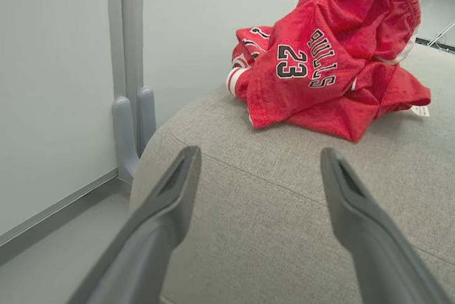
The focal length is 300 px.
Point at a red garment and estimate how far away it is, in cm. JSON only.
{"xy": [317, 77], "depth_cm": 28.1}
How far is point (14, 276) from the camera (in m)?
0.467
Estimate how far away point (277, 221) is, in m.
0.264
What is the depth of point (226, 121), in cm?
33.0
